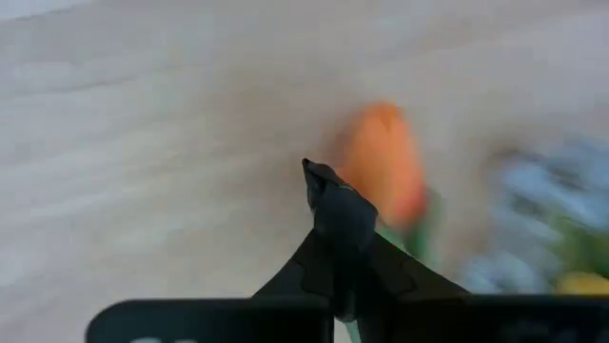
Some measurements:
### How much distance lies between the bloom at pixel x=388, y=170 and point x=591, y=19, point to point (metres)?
0.130

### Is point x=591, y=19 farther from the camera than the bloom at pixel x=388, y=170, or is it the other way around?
point x=591, y=19

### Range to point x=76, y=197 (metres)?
0.123

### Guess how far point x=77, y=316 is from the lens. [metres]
0.135

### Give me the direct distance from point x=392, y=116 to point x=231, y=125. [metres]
0.069

